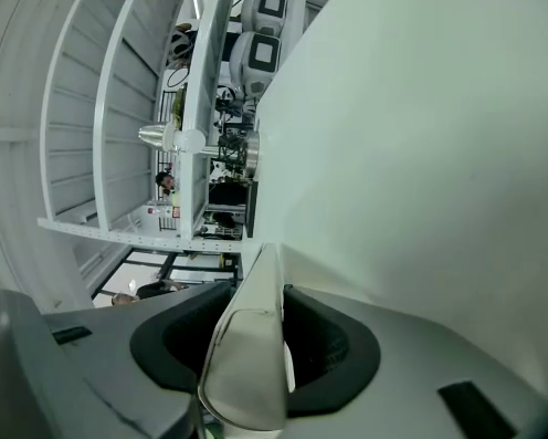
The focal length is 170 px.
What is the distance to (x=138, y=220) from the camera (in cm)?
541.5

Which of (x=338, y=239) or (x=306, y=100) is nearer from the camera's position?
(x=338, y=239)

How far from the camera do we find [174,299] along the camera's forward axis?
6.5 centimetres

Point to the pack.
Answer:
(249, 347)

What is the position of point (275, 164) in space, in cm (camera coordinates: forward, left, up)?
(26.6, -0.4, 9.1)

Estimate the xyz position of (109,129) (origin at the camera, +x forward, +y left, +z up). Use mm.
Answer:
(479, 732, 386)

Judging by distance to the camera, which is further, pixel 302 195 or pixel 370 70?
pixel 302 195

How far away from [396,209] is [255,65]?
905 mm

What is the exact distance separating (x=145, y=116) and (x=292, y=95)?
1.11 metres

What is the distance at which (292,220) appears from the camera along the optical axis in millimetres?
196

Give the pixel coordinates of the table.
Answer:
(435,137)

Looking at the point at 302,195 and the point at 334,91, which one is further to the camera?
the point at 302,195

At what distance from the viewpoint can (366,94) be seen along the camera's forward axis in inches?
3.13

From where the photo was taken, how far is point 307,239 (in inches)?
6.21

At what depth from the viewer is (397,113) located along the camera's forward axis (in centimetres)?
6.3

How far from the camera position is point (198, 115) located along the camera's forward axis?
0.54 meters

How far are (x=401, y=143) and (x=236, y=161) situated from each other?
1.480 feet

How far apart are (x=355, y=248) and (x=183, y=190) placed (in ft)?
2.10

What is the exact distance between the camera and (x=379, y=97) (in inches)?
2.80
